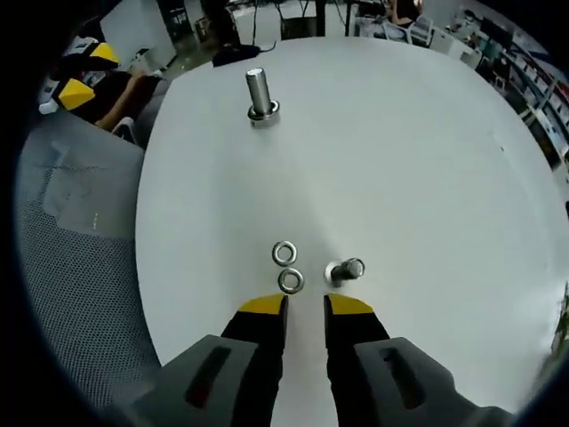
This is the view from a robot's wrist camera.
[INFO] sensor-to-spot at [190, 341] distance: 0.11 metres
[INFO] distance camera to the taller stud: 0.16 metres
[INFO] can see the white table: Y
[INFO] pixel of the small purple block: No small purple block visible
